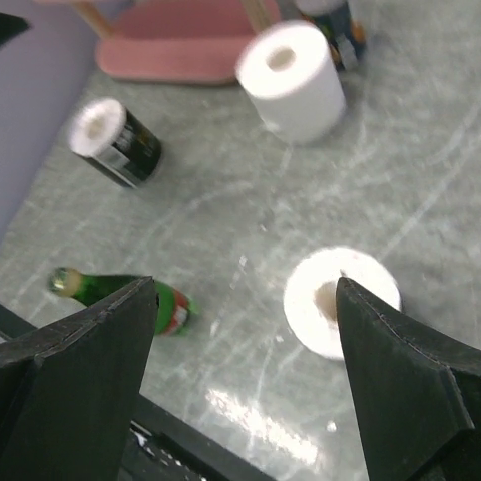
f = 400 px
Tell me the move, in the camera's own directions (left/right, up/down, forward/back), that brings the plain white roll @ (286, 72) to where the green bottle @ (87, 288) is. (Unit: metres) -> Left: 0.202 meters, down: 0.243 meters and back: 0.069 meters
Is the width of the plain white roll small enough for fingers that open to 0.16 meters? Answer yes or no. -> Yes
